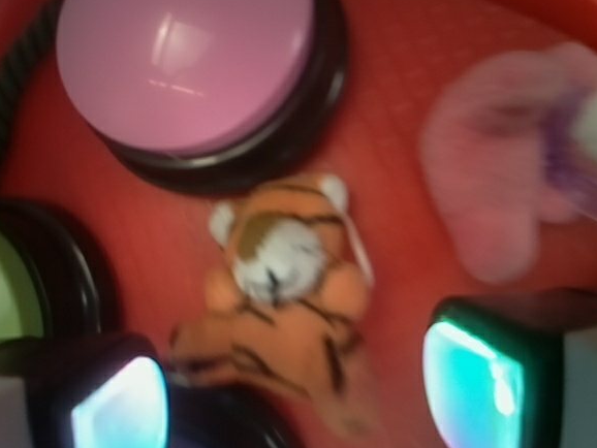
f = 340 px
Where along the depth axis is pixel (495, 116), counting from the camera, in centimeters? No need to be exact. 7 centimeters
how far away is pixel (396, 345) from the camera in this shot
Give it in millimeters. 105 millimeters
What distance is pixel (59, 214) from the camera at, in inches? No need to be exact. 5 inches
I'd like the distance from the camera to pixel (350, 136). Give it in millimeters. 108 millimeters
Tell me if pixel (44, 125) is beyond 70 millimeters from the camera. yes
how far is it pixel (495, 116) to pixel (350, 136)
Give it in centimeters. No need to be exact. 4 centimeters
